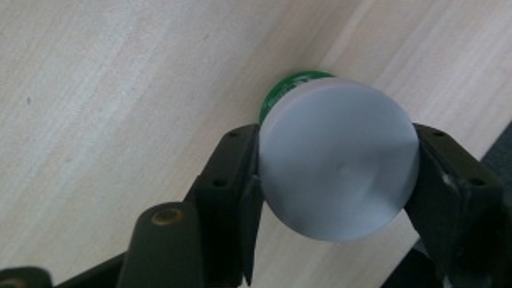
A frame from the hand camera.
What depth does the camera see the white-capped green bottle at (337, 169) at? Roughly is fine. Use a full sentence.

The z-distance from the camera to the white-capped green bottle at (337, 169) is 9 centimeters.

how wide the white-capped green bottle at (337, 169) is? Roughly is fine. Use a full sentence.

The white-capped green bottle at (337, 169) is roughly 4 centimeters across.

